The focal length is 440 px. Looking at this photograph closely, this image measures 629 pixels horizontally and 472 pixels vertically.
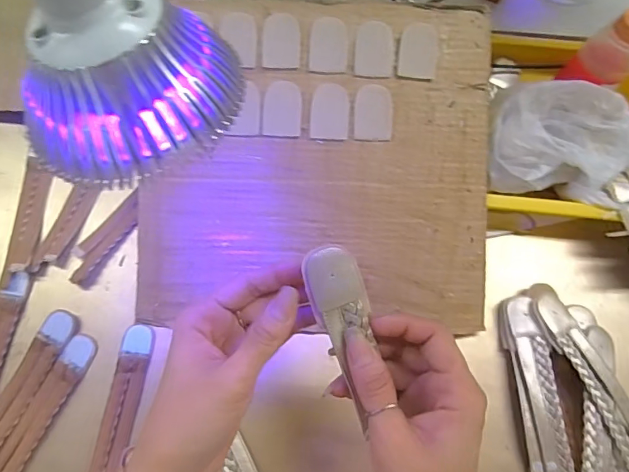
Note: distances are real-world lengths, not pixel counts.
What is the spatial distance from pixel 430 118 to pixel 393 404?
24.3cm

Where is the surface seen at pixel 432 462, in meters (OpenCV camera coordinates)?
(0.059, 0.115, 0.236)

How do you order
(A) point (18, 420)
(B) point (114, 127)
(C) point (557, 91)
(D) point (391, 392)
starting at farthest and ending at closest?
1. (C) point (557, 91)
2. (A) point (18, 420)
3. (D) point (391, 392)
4. (B) point (114, 127)

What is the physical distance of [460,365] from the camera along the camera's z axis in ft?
0.836

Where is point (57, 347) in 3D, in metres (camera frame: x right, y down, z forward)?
(-0.219, 0.094, 0.368)

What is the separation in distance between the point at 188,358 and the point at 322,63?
0.871 feet

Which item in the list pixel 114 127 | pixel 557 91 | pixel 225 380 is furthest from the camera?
pixel 557 91

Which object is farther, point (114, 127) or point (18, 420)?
point (18, 420)

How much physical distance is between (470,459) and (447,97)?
0.276 m

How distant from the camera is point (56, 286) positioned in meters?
0.390

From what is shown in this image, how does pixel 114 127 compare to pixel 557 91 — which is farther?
pixel 557 91

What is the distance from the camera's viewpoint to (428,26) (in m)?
0.377

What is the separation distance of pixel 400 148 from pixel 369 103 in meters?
0.047

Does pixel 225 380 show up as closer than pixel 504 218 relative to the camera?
Yes

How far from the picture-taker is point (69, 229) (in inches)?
15.62

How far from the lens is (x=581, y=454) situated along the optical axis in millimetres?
365

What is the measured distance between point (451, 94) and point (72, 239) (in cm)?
36.4

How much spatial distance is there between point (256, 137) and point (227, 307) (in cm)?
17.1

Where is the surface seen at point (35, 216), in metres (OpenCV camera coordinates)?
(-0.264, -0.019, 0.400)

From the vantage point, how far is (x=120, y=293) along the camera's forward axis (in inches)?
15.33

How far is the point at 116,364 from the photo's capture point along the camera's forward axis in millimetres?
372

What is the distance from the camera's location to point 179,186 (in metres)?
0.375

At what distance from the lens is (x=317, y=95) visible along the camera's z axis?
0.376 meters
